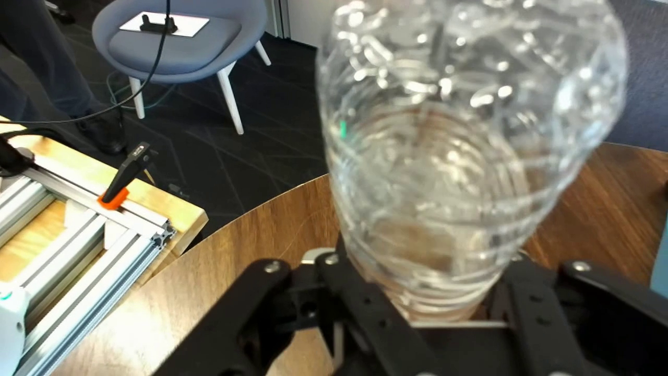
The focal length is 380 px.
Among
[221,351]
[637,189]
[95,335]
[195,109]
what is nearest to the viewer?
[221,351]

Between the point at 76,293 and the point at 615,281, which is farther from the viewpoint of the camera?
the point at 76,293

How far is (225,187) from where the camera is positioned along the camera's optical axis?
133.8cm

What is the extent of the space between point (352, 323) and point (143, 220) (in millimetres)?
480

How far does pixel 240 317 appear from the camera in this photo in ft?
0.32

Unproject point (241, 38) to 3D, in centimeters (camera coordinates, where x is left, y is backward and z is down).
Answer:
(29.6, -118.6, -47.2)

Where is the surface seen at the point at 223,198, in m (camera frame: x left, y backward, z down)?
(0.389, -1.314, 0.027)

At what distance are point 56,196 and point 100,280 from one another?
16.6cm

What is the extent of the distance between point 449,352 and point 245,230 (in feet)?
0.65

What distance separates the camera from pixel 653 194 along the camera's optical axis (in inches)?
11.17

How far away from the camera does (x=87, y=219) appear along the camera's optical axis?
489 millimetres

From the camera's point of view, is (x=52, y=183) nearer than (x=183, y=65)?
Yes

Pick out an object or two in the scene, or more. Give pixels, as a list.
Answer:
- clear bottle (453, 172)

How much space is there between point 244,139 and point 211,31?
405mm

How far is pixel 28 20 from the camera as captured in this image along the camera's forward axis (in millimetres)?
1043

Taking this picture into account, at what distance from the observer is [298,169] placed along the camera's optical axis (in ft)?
4.53

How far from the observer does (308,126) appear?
1503 mm

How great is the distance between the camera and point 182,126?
1493 mm
